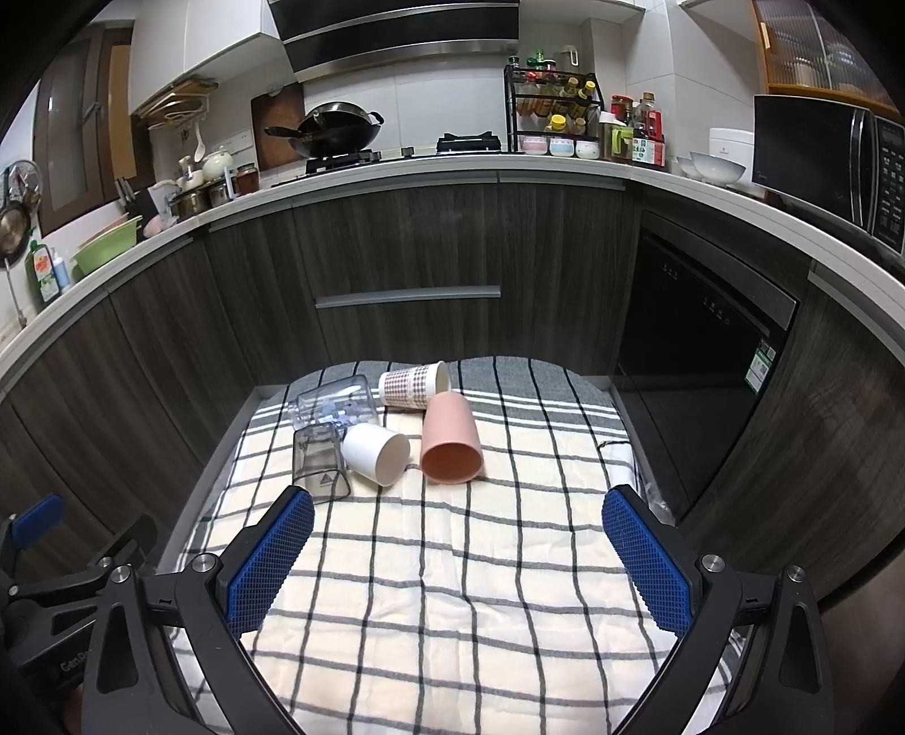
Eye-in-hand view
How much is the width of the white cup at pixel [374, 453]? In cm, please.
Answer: 8.6 centimetres
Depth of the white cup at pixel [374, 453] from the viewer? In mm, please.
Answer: 389 millimetres
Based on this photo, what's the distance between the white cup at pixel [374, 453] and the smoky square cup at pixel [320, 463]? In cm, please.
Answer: 11.6 centimetres
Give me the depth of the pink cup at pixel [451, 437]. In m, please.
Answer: 0.388 metres
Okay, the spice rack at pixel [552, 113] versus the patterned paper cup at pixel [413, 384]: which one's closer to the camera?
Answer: the patterned paper cup
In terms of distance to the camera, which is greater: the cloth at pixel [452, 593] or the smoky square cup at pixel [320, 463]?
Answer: the smoky square cup
